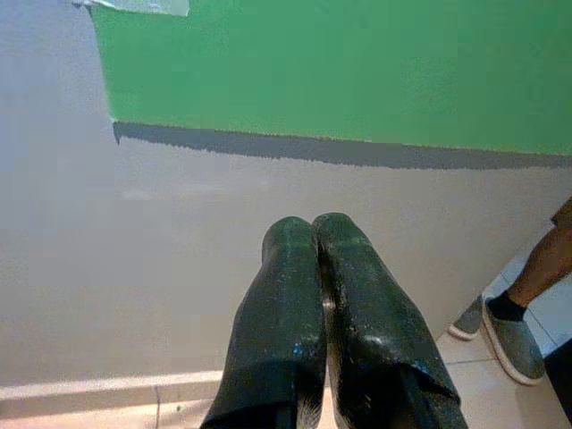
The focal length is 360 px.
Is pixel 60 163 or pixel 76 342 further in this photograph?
pixel 76 342

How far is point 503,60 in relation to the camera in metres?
0.338

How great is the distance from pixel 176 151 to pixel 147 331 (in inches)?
13.59

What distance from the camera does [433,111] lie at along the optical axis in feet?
1.195

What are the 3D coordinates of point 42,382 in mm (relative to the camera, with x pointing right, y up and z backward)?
(-431, -305, -639)

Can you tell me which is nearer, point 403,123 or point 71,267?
point 403,123

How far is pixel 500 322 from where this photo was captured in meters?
0.923

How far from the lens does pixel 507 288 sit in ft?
3.086

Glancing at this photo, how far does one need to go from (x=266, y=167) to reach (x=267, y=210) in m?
0.062

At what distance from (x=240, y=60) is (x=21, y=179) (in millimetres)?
251

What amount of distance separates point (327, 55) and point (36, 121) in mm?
265

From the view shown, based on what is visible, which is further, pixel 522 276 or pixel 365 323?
pixel 522 276

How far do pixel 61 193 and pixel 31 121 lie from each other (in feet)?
0.271

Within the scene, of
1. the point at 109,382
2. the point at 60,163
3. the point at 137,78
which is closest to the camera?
the point at 137,78

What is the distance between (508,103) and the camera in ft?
1.216

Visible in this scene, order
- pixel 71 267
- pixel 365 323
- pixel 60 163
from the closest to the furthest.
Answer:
pixel 365 323 < pixel 60 163 < pixel 71 267

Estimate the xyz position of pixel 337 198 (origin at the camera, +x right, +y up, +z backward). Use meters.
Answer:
(0.060, 0.014, -0.429)

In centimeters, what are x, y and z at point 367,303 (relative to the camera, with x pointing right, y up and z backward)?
(1.4, -1.6, -6.3)

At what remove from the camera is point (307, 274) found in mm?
69

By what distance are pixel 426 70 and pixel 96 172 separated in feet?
1.099

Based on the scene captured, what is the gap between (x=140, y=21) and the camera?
11.06 inches

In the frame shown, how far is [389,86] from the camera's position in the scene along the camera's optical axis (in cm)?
34.0

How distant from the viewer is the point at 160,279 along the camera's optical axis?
483mm
